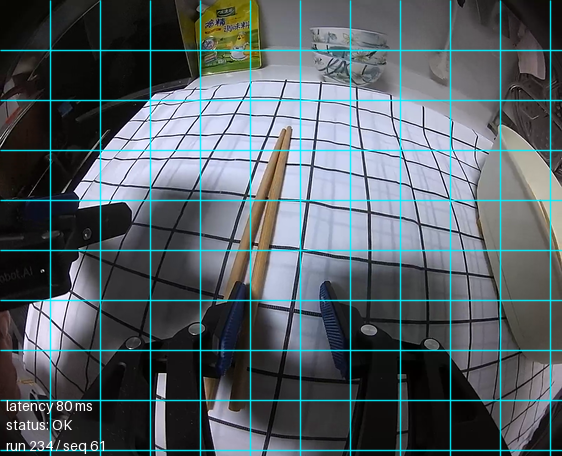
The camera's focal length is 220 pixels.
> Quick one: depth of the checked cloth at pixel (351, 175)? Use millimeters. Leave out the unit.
172
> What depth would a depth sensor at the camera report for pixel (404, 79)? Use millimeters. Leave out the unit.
291
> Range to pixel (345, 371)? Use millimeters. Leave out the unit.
65
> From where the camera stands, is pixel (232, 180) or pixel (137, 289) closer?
pixel (137, 289)
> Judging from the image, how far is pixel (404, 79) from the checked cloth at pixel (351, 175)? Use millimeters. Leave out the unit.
346
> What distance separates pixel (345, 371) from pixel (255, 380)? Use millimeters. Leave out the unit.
61
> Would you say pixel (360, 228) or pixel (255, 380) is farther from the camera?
pixel (360, 228)
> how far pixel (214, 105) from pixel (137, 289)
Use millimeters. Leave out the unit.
232
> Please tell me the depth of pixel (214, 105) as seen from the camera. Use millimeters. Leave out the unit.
229
